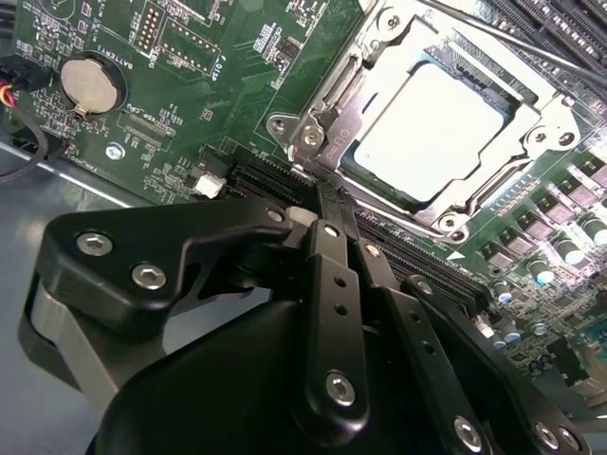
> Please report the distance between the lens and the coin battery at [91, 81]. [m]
0.133 m
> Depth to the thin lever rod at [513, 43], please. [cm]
12.2 cm
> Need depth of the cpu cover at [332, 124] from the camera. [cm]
13.7 cm
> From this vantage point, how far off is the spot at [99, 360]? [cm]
6.3 cm
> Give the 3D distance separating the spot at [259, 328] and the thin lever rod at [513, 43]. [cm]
12.1 cm
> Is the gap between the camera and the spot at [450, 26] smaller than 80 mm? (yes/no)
no
